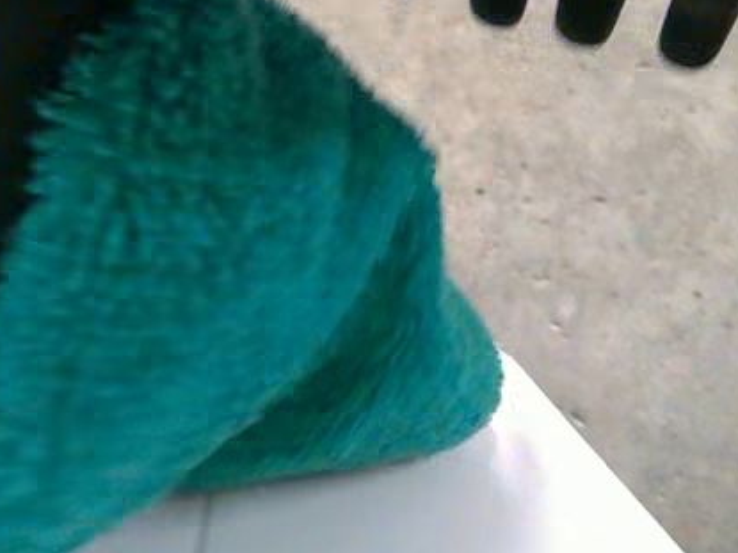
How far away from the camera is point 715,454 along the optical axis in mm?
577

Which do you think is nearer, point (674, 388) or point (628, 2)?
point (628, 2)

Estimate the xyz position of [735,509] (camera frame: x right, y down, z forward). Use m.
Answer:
(0.312, 0.199, 0.595)

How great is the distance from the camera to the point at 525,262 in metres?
0.512

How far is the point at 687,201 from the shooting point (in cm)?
51.4

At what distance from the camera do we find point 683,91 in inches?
19.39

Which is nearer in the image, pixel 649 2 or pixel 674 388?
pixel 649 2

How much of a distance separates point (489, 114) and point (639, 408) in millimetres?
264

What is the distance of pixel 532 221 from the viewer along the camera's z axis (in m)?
0.505

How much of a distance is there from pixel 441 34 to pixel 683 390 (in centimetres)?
33.5

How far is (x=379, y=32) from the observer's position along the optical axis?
1.508ft

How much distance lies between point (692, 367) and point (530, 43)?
283mm

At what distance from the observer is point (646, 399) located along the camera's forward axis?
55.5 centimetres

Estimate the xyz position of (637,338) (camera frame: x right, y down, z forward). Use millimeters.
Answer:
(207, 48, 539)

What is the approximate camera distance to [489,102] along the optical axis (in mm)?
479

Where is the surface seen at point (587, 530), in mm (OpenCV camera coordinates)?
(58, 67, 186)

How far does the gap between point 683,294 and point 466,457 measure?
0.388 m

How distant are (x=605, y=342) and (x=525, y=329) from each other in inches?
2.58

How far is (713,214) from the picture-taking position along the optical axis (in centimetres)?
51.9

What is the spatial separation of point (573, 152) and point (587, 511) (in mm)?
346
